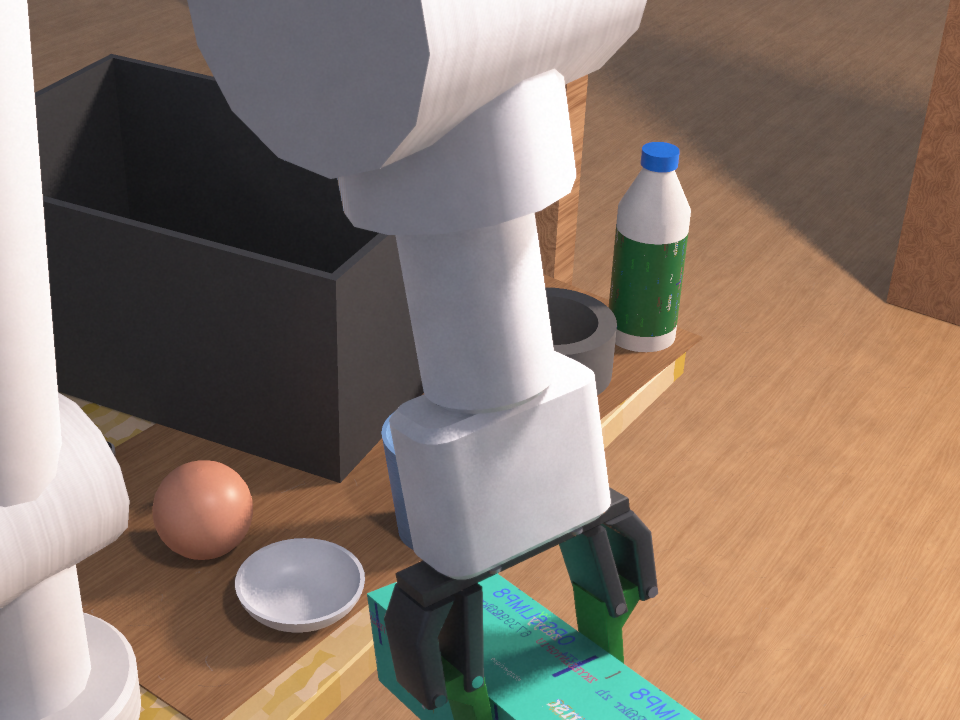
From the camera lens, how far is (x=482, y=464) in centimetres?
47.3

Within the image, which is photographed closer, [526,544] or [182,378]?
[526,544]

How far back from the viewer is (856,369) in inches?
111.98

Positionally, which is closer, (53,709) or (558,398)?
(558,398)

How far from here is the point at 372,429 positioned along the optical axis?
1.102m

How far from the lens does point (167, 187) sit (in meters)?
1.351

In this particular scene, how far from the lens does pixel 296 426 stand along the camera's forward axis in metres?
1.065

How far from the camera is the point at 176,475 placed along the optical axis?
0.972m

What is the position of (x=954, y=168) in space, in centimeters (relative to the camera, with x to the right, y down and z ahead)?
(92.1, -37.2, 285.1)

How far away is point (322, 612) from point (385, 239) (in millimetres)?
265

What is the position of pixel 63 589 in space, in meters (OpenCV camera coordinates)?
(-0.227, 0.125, 0.800)

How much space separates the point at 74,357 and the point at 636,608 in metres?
1.302

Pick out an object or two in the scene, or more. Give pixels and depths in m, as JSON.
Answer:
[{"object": "bottle", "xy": [650, 253], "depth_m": 1.189}]

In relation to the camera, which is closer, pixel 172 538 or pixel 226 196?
pixel 172 538

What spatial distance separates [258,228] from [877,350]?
6.116ft

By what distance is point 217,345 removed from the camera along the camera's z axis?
3.478 ft

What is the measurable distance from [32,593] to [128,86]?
65.1 cm

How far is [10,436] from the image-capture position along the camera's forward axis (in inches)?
28.32
